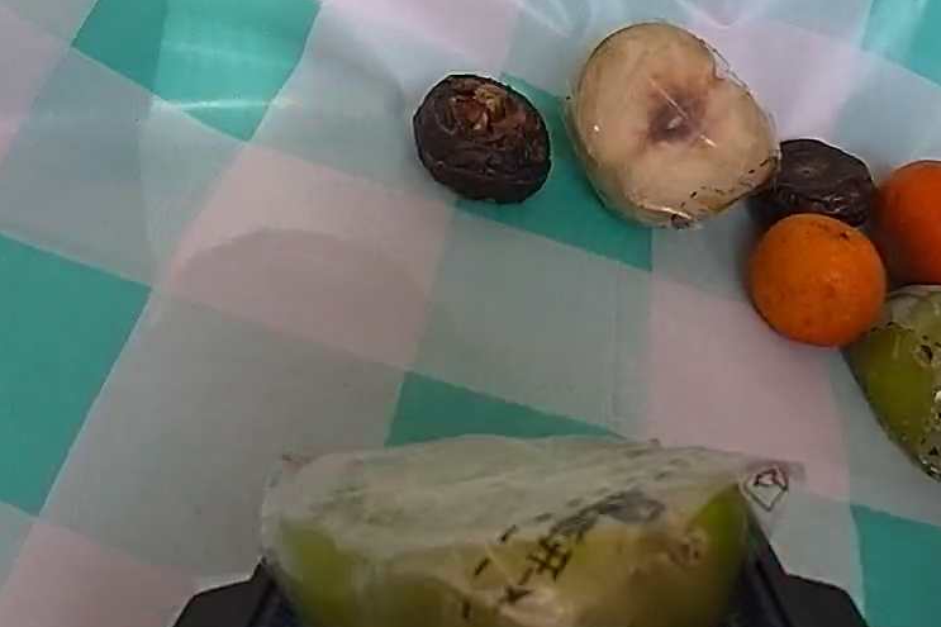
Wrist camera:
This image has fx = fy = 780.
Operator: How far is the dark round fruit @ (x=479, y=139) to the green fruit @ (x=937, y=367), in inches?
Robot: 5.5 in.
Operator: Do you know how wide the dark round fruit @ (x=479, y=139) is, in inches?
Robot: 1.5 in.
